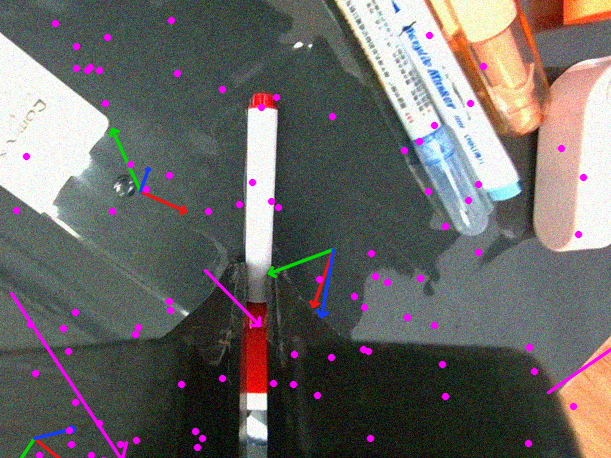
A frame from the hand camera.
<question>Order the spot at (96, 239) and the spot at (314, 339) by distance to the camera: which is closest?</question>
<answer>spot at (314, 339)</answer>
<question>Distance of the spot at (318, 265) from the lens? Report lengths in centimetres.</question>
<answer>16.5</answer>
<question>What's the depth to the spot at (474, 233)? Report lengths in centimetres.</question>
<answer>17.0</answer>
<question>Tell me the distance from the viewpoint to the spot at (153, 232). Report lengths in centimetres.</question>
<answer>14.9</answer>
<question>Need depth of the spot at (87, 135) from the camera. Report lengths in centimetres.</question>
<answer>13.7</answer>
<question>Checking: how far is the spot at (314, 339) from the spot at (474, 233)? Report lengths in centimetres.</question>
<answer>11.2</answer>
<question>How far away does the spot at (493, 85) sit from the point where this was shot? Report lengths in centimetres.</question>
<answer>15.2</answer>
